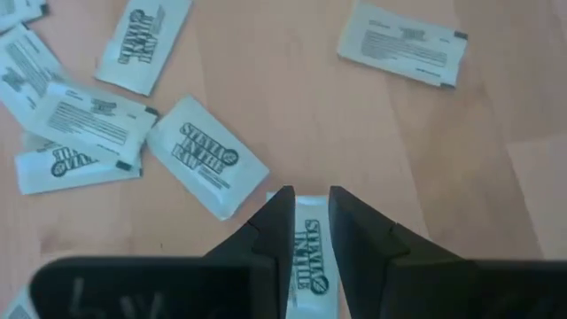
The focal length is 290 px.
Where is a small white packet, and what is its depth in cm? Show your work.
Pixel: (402, 45)
Edges: (347, 27), (459, 62)
Apparent size = √((459 - 347)² + (62 - 27)²) = 117 px
Actual size ≈ 6.1 cm
Distance = focal length × actual size / apparent size = 290 × 6.1 / 117 = 15.1 cm
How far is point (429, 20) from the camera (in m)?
0.154
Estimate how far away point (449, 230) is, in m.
0.133
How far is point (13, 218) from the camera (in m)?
0.142
